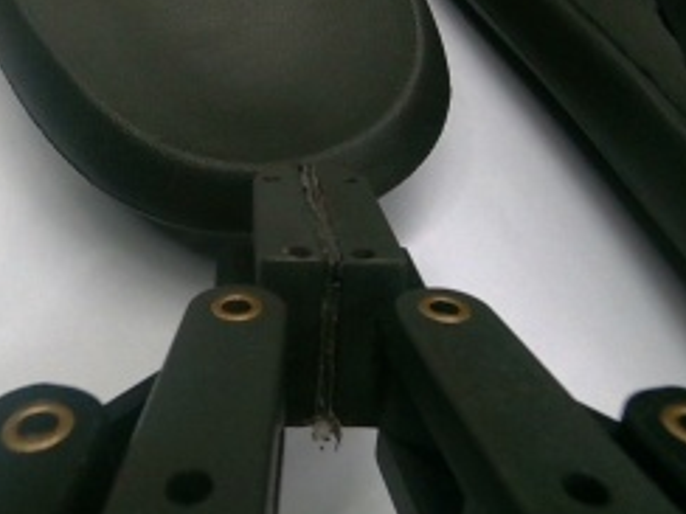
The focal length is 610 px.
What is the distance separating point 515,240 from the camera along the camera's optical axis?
5.39 inches

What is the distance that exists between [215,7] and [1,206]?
0.065 metres

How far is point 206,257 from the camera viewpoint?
122mm

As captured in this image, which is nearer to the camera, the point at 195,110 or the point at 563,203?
the point at 195,110

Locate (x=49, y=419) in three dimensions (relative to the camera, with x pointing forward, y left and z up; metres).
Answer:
(0.059, 0.029, -0.016)

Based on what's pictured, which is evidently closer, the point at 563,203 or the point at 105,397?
the point at 105,397

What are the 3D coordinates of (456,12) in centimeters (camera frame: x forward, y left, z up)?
(17.1, -3.1, 6.8)

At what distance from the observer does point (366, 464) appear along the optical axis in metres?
0.110

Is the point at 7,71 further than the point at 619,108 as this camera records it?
No

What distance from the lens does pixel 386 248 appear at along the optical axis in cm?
8.2

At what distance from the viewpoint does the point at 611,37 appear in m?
0.137

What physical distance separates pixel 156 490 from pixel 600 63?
0.418ft

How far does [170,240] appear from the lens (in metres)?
0.125

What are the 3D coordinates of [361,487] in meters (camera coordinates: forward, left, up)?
(0.108, -0.003, -0.040)

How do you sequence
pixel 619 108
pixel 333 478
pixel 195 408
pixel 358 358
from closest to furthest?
pixel 195 408 → pixel 358 358 → pixel 333 478 → pixel 619 108

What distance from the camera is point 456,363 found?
6.8 centimetres

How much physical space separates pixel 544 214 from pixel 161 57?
0.089 metres

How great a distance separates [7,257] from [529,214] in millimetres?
112

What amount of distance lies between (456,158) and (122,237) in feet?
0.256

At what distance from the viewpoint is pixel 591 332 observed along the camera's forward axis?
0.129 meters

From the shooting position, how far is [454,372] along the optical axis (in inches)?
2.61

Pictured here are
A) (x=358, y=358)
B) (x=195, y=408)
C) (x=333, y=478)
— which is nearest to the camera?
(x=195, y=408)
